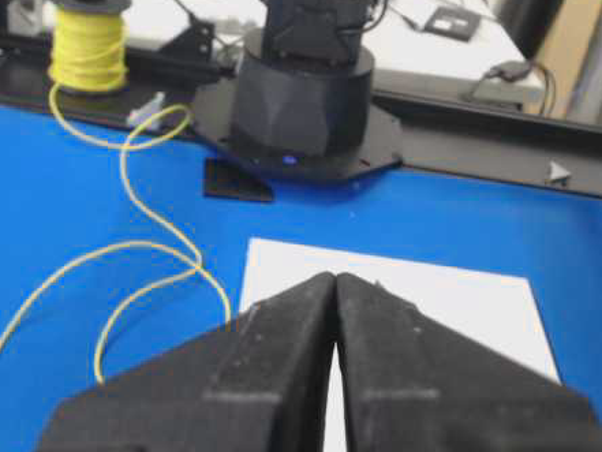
more distant: the surface at [475, 107] or the yellow spool @ [90, 36]:
The surface at [475, 107].
camera range to the surface at [14, 223]:
685 mm.
spatial distance the yellow spool @ [90, 36] to the surface at [37, 384]:
437 mm.
depth at the surface at [314, 81]:
738 mm.
Distance (the surface at [475, 107], the surface at [3, 273]):
580 mm.
the surface at [11, 111] vs the surface at [515, 64] closest:
The surface at [11, 111].
farther from lens, the surface at [3, 273] or the surface at [37, 384]:
The surface at [3, 273].
the surface at [314, 81] ↔ the surface at [14, 223] distance:
263 mm.
